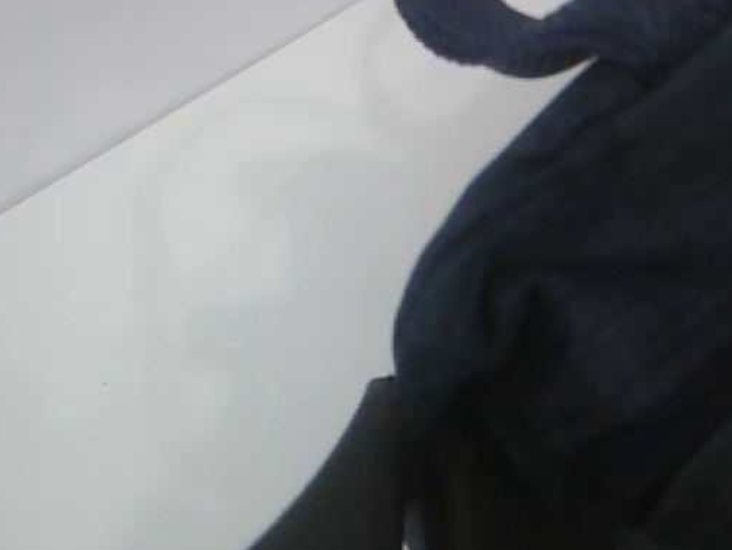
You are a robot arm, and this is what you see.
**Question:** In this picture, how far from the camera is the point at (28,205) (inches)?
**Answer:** 14.3 inches

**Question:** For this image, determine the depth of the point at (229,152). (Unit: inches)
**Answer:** 13.4 inches

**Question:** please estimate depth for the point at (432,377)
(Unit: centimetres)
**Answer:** 11.2 centimetres

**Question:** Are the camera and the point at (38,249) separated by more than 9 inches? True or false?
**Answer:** true

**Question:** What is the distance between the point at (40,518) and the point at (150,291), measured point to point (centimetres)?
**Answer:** 10.0 centimetres

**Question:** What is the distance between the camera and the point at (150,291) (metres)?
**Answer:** 0.328 metres

